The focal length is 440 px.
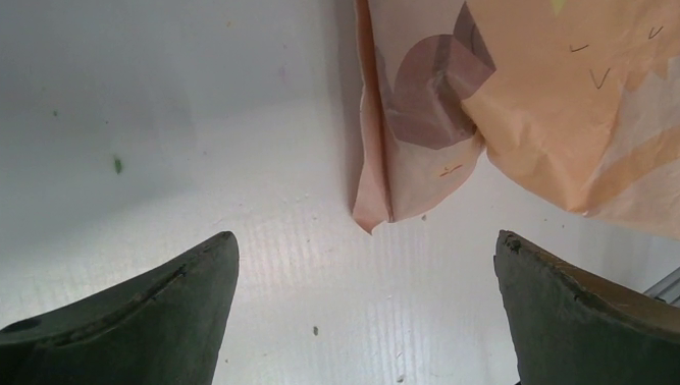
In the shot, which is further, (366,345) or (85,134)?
(366,345)

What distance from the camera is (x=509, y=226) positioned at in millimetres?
291

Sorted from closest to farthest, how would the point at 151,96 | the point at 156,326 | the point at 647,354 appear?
the point at 647,354 → the point at 156,326 → the point at 151,96

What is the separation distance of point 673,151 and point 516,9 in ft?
0.278

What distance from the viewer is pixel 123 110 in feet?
0.516

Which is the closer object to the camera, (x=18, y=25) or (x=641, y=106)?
(x=18, y=25)

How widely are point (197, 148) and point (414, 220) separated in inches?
4.87

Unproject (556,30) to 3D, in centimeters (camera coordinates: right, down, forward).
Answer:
(7.8, -5.9, 15.2)

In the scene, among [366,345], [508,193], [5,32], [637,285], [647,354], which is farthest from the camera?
[637,285]

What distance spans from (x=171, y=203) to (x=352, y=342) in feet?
0.412

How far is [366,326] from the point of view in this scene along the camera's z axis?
24.3 centimetres

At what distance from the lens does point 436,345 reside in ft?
0.920

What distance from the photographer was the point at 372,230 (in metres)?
0.229

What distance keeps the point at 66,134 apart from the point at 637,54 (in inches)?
8.03

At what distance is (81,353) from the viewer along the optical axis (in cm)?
7.2

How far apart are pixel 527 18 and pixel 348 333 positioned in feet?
0.572

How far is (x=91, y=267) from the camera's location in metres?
0.164

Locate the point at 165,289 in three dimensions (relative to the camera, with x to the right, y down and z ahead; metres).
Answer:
(-0.038, 0.022, 0.100)

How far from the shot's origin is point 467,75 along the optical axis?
0.523ft

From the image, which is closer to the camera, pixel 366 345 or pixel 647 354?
pixel 647 354

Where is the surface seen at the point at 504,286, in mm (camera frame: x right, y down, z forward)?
(53, 30, 137)

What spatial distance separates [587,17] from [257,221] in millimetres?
152

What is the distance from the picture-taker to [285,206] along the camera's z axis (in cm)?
19.9
